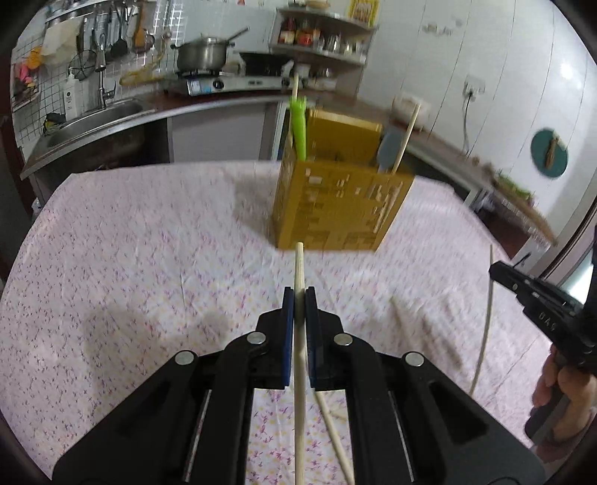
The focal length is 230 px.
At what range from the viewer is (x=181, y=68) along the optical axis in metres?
0.740

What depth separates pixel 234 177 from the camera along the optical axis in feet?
1.277

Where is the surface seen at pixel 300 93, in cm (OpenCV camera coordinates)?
(1.1, -86.5, 118.6)

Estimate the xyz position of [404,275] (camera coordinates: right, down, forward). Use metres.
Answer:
(0.156, 0.056, 0.312)

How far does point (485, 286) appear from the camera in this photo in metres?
0.333

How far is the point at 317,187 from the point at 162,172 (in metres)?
0.309

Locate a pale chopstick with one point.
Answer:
(338, 444)

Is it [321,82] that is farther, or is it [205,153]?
[321,82]

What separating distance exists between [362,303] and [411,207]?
292 mm

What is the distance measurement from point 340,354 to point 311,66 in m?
2.013

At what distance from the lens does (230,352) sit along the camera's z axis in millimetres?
69

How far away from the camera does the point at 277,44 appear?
124.2cm

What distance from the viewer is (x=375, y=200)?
0.266 metres

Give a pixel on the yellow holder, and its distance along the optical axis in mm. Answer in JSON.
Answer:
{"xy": [343, 208], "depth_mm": 266}

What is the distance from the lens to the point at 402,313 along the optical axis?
0.865 feet

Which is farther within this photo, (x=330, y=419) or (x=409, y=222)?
(x=409, y=222)

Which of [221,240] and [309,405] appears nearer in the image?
[309,405]

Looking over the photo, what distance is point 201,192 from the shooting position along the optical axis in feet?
1.125

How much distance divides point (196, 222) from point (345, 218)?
198mm
